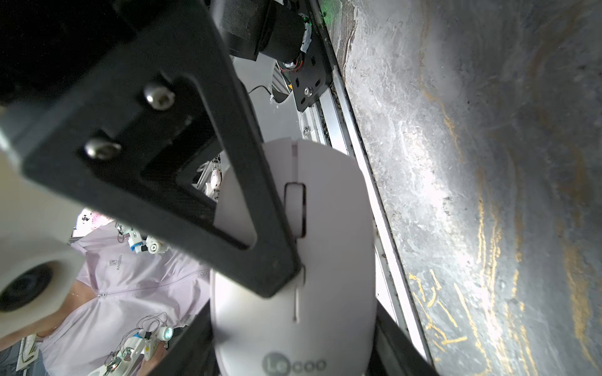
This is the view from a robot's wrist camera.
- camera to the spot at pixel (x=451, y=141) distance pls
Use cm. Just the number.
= 16.8
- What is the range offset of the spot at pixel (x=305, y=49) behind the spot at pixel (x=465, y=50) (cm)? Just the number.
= 15.0
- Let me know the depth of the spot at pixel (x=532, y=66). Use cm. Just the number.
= 13.3
